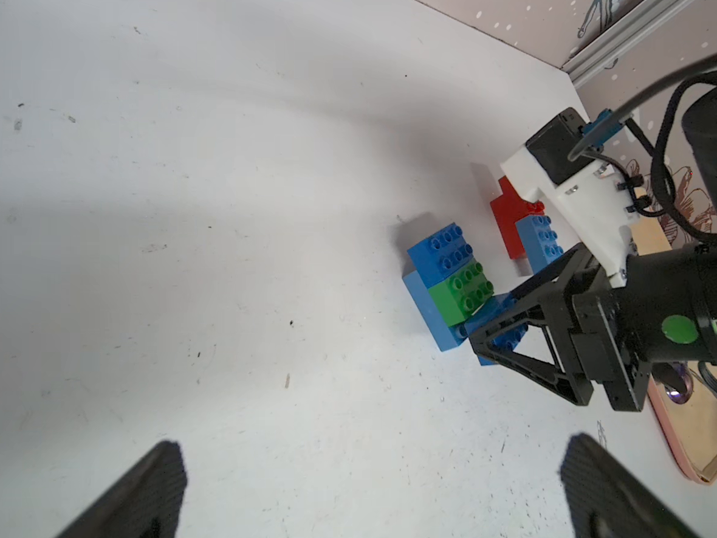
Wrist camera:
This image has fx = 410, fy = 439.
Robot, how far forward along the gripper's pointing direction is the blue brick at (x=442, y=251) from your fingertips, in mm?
215mm ahead.
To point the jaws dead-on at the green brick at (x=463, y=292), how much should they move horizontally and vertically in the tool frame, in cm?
Shift 7.2cm right and 9.8cm down.
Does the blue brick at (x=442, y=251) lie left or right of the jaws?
Pretty sure it's right.
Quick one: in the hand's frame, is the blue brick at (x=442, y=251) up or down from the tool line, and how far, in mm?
The gripper should go 76mm down.
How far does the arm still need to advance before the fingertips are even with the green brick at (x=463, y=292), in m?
That'd be 0.195m.
